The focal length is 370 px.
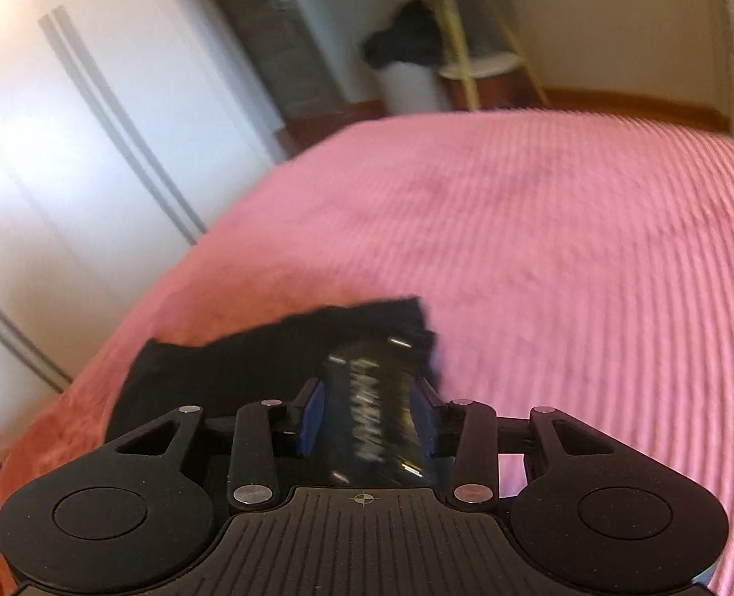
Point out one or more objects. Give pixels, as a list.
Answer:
- label [377, 415]
- pants [241, 365]

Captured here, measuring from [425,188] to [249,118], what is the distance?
1330mm

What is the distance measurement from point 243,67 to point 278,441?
334.6cm

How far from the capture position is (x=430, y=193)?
1.403 ft

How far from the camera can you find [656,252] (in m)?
0.24

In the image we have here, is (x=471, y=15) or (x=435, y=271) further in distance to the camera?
(x=471, y=15)

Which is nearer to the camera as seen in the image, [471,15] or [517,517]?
[517,517]

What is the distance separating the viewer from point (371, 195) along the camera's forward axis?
1.583ft

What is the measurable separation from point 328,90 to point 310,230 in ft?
8.34

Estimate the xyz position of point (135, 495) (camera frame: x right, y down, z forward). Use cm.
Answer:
(-4.1, 3.4, 5.0)

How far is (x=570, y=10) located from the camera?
1.12 metres

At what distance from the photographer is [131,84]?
103.6 cm

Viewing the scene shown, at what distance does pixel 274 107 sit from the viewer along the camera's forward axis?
2.94m

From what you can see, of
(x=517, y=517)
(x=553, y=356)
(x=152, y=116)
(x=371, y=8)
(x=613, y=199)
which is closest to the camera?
(x=517, y=517)

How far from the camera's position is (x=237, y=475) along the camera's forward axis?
0.06 m

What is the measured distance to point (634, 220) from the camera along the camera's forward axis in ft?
0.88

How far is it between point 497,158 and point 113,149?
1.32 meters

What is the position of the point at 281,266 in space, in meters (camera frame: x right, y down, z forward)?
(-0.104, -0.039, 0.451)
